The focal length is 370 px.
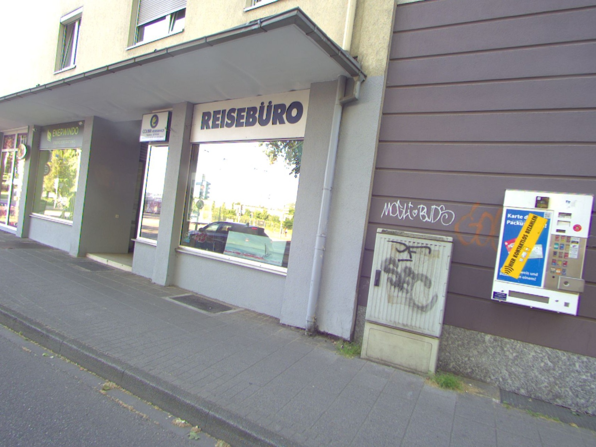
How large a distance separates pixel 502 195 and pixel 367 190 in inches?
54.0

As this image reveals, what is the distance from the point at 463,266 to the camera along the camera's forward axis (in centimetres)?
395

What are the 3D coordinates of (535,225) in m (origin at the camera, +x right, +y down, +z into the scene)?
(2.15, 0.02, 3.41)

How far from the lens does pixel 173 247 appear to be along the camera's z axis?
6.42m

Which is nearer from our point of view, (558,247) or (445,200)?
(558,247)

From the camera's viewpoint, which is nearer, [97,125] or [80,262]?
[80,262]

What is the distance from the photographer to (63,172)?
10.7 metres

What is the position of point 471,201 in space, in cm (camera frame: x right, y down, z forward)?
(181, -22, 392)

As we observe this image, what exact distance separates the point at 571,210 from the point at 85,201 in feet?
29.1

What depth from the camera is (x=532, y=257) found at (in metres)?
3.45

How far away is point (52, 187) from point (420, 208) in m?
11.1

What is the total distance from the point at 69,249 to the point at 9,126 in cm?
493

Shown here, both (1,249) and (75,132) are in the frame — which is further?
(75,132)

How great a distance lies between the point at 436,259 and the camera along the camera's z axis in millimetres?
3734

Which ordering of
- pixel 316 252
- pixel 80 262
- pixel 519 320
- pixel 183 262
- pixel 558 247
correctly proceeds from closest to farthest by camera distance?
pixel 558 247
pixel 519 320
pixel 316 252
pixel 183 262
pixel 80 262

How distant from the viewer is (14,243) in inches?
368

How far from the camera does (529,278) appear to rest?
3430 millimetres

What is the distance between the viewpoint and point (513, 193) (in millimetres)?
3558

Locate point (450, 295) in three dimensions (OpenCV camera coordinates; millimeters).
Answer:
(1614, 730, 3929)

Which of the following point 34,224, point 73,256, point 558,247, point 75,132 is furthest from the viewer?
point 34,224

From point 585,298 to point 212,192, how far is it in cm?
504

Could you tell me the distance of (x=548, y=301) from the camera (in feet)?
11.0

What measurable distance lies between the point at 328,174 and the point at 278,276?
1.60m
